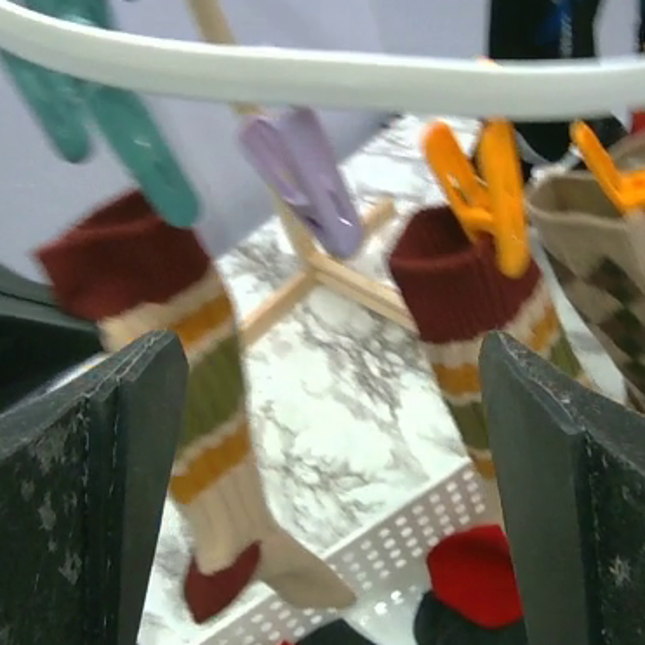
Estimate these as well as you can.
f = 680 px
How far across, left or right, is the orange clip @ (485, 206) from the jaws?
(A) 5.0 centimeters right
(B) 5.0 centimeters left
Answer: (A)
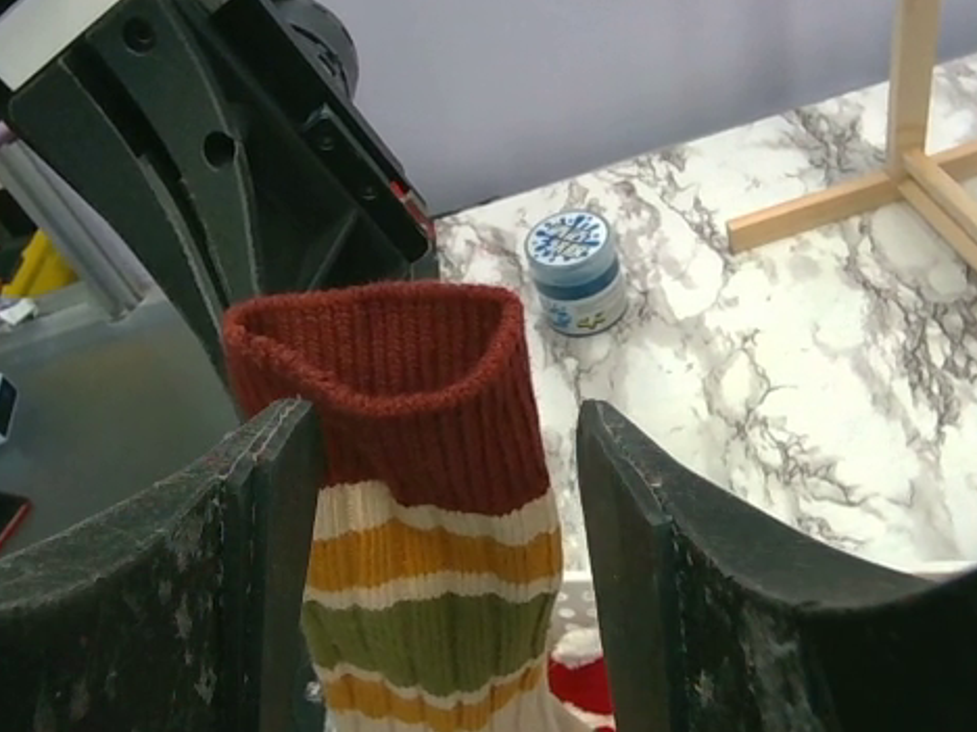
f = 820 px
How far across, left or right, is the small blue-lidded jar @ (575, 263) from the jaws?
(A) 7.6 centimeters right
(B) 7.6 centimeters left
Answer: (A)
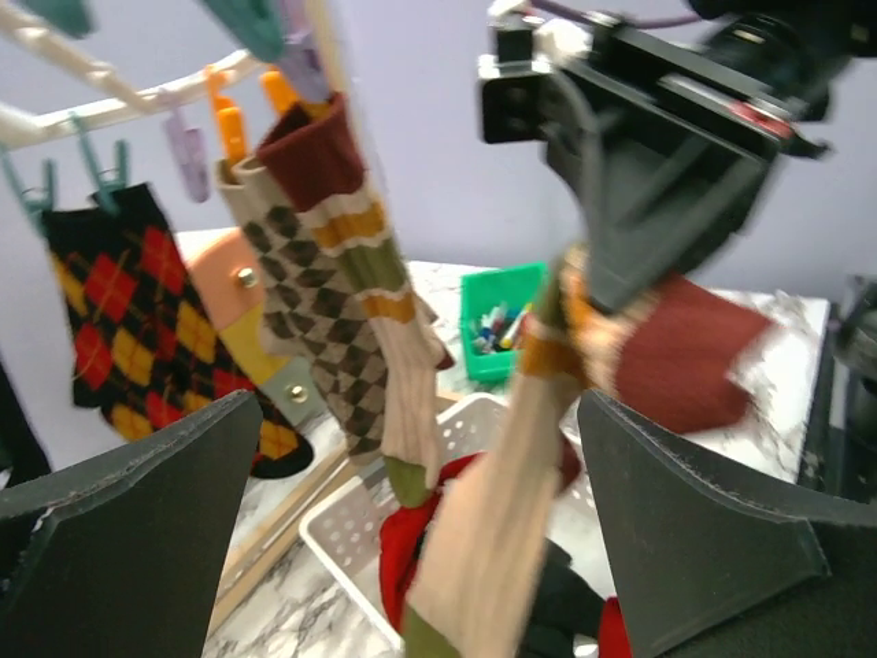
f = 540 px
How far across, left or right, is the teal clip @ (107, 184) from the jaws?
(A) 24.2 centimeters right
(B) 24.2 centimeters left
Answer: (B)
